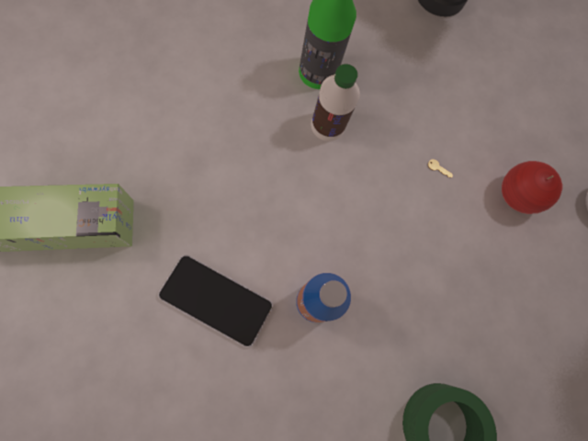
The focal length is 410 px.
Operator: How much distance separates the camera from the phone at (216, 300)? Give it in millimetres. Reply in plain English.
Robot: From the lens, the phone at (216, 300) is about 589 mm away.
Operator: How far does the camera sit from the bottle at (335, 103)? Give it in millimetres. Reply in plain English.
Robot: From where the picture was taken, the bottle at (335, 103) is about 578 mm away.
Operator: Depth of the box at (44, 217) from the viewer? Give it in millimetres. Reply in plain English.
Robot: The camera depth at the box at (44, 217) is 530 mm.
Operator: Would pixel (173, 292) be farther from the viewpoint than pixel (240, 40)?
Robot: No.
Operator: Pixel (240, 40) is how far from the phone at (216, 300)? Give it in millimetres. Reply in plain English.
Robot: From the phone at (216, 300) to pixel (240, 40) it is 447 mm.
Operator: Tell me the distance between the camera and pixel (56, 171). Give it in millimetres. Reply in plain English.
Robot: Measured from the camera, pixel (56, 171) is 624 mm away.
